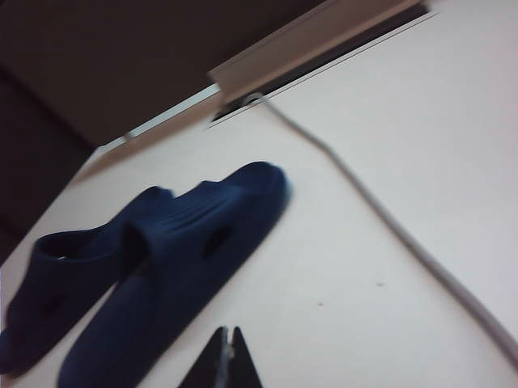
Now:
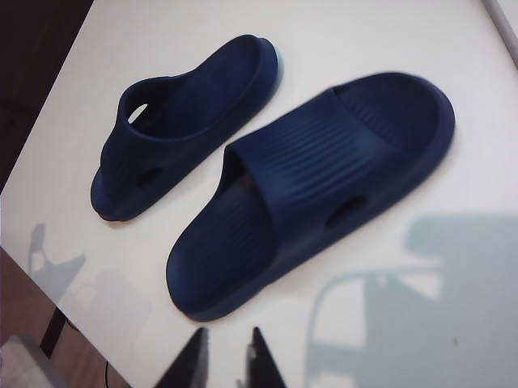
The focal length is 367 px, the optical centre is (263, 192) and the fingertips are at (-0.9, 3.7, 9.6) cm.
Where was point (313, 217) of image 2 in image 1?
[191, 243]
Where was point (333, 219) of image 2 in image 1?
[213, 254]
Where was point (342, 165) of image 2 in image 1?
[213, 205]
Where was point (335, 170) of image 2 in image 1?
[207, 210]
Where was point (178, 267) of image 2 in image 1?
[72, 367]
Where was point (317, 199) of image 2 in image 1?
[193, 226]
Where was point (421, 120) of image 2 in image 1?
[263, 177]
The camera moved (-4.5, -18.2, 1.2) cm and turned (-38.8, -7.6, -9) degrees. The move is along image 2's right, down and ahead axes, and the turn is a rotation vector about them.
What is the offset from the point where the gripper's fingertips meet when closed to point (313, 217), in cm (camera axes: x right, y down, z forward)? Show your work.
In image 1: (191, 243)
Lens distortion: small
With the camera's turn undone = (191, 243) rotated by (38.8, 7.6, 9) degrees = (249, -36)
Disparity in y = -36 - 217 = -253 px
Pixels from centre = -36 - 192 = -228 px
Depth = (focal length * move down - pixels from centre * move ahead) / disparity = (367 * (-18.2) - (-228) * 1.2) / (-253) = (-6679.4 - (-273.6)) / (-253) = -6405.8 / (-253) = 25.3 cm
Right of the camera = (x - centre x) * depth / focal length = (313 - 263) * 25.3 / 367 = 3.4 cm
Down from the camera = (y - centre y) * depth / focal length = (217 - 192) * 25.3 / 367 = 1.7 cm
From the fingertips = (right, down, depth) - fingertips = (3.4, 1.7, 25.3) - (-0.9, 3.7, 9.6) = (4.3, -2.0, 15.7) cm
Is that point where the fingertips would close? no
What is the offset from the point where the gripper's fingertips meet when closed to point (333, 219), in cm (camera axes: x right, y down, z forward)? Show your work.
In image 1: (213, 254)
Lens distortion: small
With the camera's turn undone = (213, 254) rotated by (38.8, 7.6, 9) degrees = (272, -18)
Disparity in y = -18 - 219 = -237 px
Pixels from centre = -18 - 192 = -210 px
Depth = (focal length * move down - pixels from centre * move ahead) / disparity = (367 * (-18.2) - (-210) * 1.2) / (-237) = (-6679.4 - (-252)) / (-237) = -6427.4 / (-237) = 27.1 cm
Right of the camera = (x - centre x) * depth / focal length = (333 - 263) * 27.1 / 367 = 5.2 cm
Down from the camera = (y - centre y) * depth / focal length = (219 - 192) * 27.1 / 367 = 2.0 cm
From the fingertips = (right, down, depth) - fingertips = (5.2, 2.0, 27.1) - (-0.9, 3.7, 9.6) = (6.1, -1.7, 17.5) cm
Is that point where the fingertips would close? no
